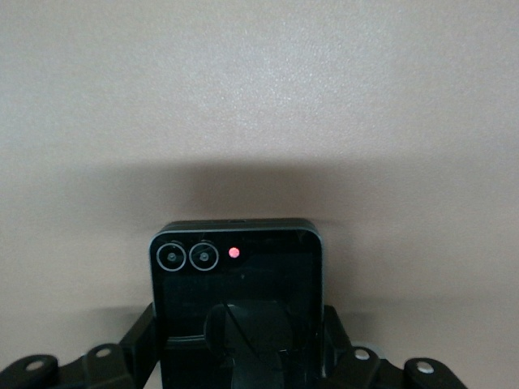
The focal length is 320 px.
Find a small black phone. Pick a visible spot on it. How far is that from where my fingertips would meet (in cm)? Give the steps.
Where the fingertips would meet: pixel (242, 317), depth ≈ 16.4 cm
Small black phone: pixel (238, 283), depth ≈ 13.4 cm
Forward = object depth - fingertip depth = 13.4 - 16.4 = -3.0 cm
Right of the fingertips ≈ 0.0 cm
Down from the fingertips ≈ -2.6 cm
Distance = sqrt(forward^2 + right^2 + down^2) = sqrt((-3.0)^2 + 0.0^2 + (-2.6)^2) = 4.0 cm
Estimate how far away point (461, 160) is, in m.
0.131
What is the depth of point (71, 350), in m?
0.148
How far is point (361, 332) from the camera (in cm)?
14.6
